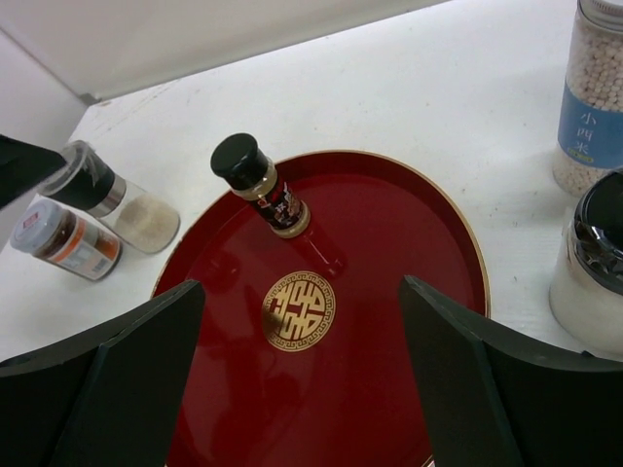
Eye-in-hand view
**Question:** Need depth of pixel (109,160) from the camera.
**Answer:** approximately 59.6 cm

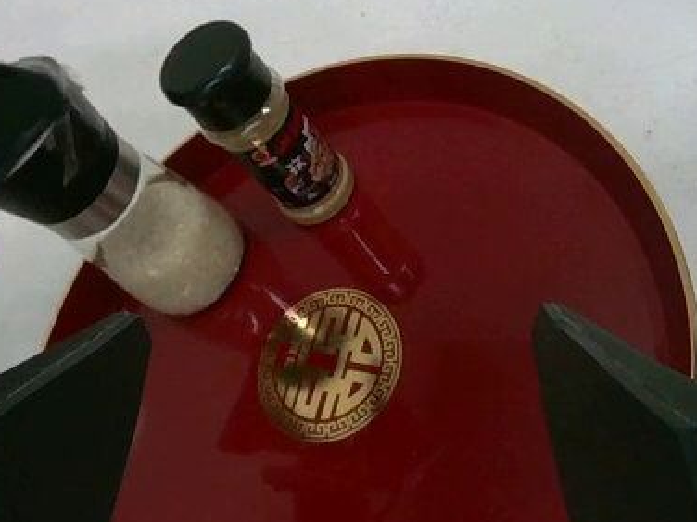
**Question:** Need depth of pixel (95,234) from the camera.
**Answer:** approximately 30.3 cm

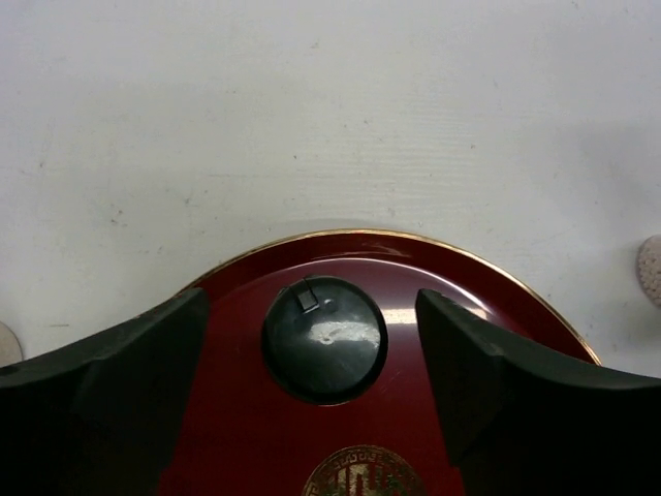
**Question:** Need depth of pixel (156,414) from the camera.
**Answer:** approximately 10.7 cm

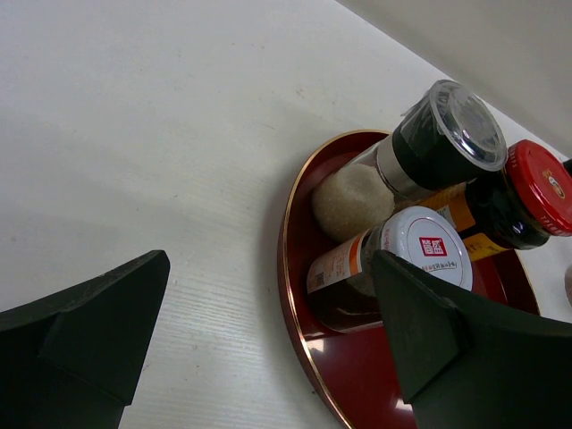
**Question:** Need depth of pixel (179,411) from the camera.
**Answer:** approximately 19.1 cm

